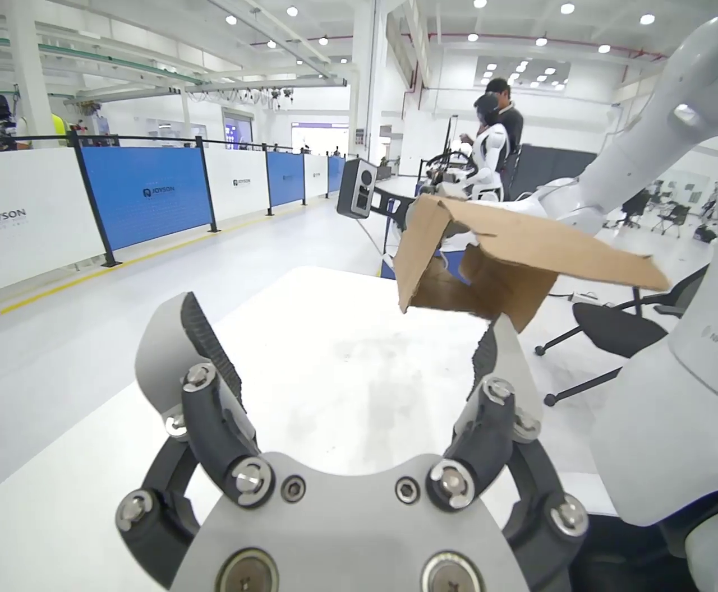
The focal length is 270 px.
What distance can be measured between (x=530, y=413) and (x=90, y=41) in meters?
6.38

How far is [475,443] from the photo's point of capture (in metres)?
0.07

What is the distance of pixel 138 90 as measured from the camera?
4.42 m

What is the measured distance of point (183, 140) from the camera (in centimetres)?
310.8

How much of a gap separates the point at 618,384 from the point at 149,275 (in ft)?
9.75

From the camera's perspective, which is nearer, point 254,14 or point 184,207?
point 184,207

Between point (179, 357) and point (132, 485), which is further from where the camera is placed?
point (132, 485)

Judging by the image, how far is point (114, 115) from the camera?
13.611 feet

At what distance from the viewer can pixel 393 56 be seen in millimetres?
5828

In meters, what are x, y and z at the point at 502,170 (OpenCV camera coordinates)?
(1.314, -1.134, 2.241)

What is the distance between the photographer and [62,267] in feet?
7.26

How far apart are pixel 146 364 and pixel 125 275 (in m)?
2.99

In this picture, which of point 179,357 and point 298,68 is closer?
point 179,357

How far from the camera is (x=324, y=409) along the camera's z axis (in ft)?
1.36

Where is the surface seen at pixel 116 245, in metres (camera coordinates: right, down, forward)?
(-2.265, -0.566, 2.516)

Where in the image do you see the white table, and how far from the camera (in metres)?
(336, 347), 0.550 metres

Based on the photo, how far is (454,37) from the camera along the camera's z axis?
5796mm

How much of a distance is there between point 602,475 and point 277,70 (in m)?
7.81

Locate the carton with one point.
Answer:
[505, 258]
